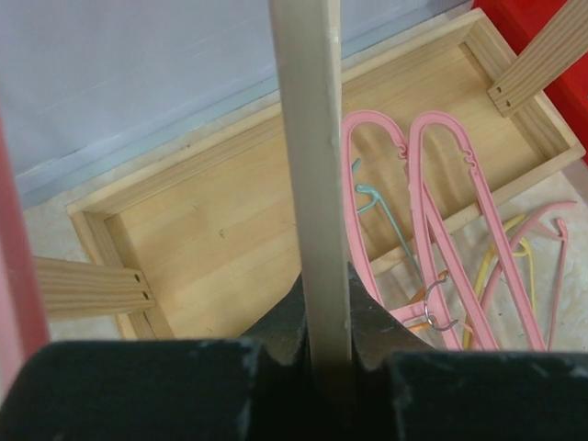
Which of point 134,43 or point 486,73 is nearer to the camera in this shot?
point 134,43

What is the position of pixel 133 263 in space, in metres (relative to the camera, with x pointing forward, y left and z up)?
(0.493, 0.190, -0.051)

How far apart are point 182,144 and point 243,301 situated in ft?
0.72

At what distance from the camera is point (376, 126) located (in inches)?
20.36

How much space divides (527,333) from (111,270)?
43.6 cm

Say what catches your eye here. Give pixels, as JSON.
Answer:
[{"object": "beige hanger", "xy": [307, 138]}]

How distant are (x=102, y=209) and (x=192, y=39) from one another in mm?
222

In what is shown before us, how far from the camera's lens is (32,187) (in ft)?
1.76

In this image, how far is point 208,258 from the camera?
49.0 centimetres

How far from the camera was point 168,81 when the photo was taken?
0.50 metres

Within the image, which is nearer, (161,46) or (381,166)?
(161,46)

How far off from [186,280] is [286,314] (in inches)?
16.25

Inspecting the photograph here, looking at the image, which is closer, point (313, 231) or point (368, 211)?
point (313, 231)

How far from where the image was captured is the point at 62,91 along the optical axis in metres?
0.44

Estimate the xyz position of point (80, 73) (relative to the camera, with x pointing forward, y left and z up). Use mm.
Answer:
(434, 222, 153)

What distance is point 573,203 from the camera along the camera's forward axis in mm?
479

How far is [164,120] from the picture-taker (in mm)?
548

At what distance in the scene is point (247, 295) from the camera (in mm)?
477
